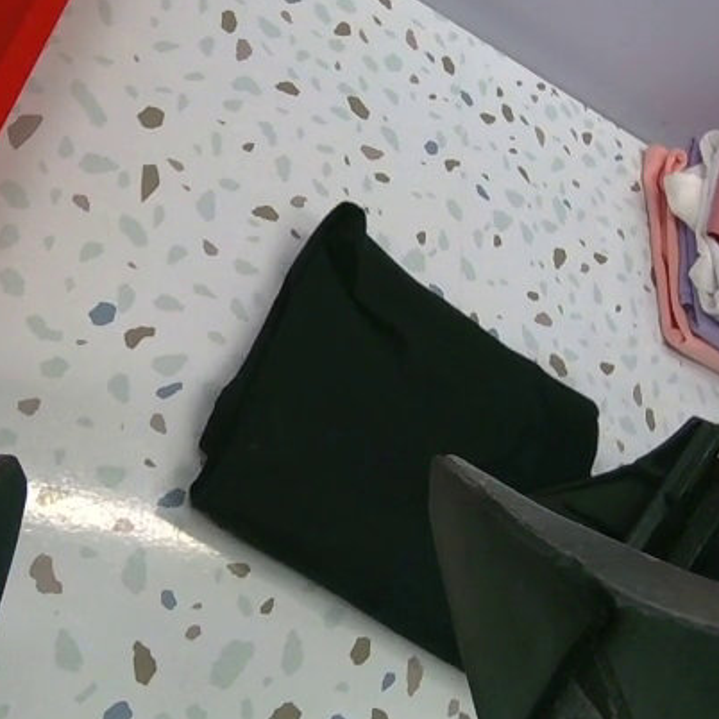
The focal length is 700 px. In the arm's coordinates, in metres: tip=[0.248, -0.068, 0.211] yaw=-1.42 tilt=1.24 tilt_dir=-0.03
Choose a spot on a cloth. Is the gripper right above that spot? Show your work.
Cloth: pixel (367, 378)
Going straight down, the gripper lands at: (32, 546)
Offset right in the picture ≈ 0.187 m
Offset up in the picture ≈ 0.107 m
Picture right, in the arm's axes = (cos(yaw), sin(yaw)) = (cos(-1.42), sin(-1.42)) = (0.150, -0.989)
Picture up, in the arm's axes = (-sin(yaw), cos(yaw)) = (0.989, 0.150)
Move = offset right × picture right + offset up × picture up = 0.187 × (0.150, -0.989) + 0.107 × (0.989, 0.150) = (0.134, -0.169) m
New position = tip + move = (0.248, -0.068) + (0.134, -0.169) = (0.382, -0.237) m
Length of the move = √(0.134² + (-0.169)²) = 0.216 m
Lined up (within 0.02 m)? 0.216 ≥ 0.02, so no
